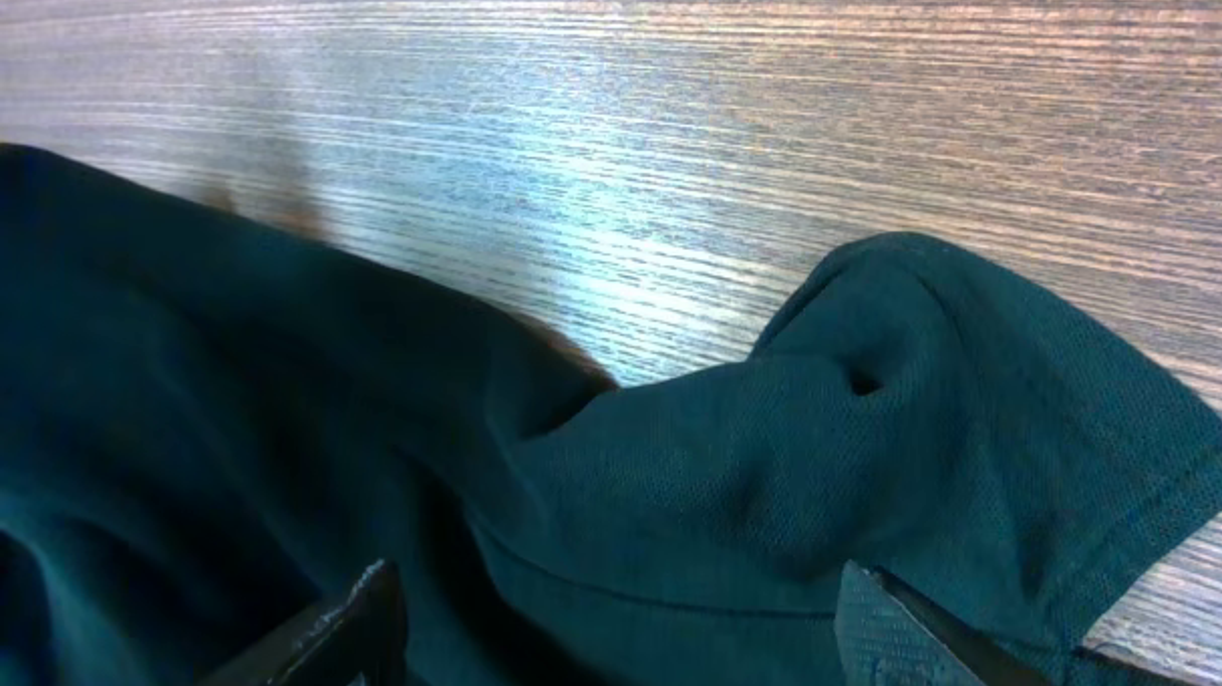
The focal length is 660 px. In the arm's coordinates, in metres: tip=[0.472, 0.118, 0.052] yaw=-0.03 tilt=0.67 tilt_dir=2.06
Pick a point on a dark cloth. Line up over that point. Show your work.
Dark cloth: at (1021, 499)
Where the gripper would land: (726, 545)
Gap right in the picture ≈ 0.059 m
Gap up in the picture ≈ 0.011 m
Picture right, in the arm's axes = (cos(yaw), sin(yaw)) = (cos(-0.03), sin(-0.03)) = (1.000, -0.030)
Picture up, in the arm's axes = (-sin(yaw), cos(yaw)) = (0.030, 1.000)
Move = gap right × picture right + gap up × picture up = 0.059 × (1.000, -0.030) + 0.011 × (0.030, 1.000) = (0.059, 0.009) m
New position = tip + move = (0.472, 0.118) + (0.059, 0.009) = (0.531, 0.127) m
Length of the move = √(0.059² + 0.009²) = 0.060 m
Lined up before the move (within 0.02 m)? 0.060 ≥ 0.02, so no
